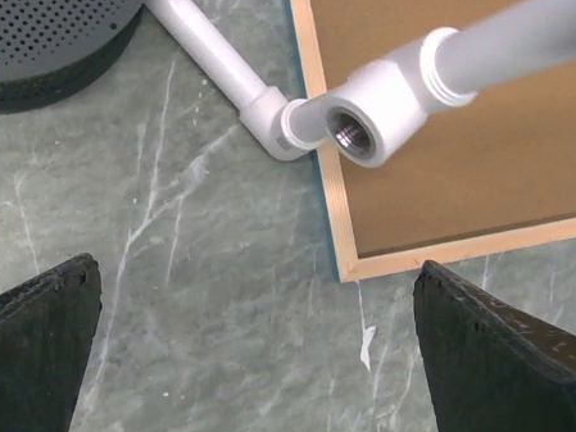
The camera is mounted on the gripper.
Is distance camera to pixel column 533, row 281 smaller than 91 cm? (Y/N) Y
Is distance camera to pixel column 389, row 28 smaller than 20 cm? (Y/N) N
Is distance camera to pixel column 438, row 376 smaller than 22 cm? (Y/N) Y
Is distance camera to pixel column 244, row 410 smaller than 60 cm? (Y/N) Y
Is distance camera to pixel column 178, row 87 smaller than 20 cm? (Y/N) N
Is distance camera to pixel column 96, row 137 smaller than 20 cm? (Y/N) N
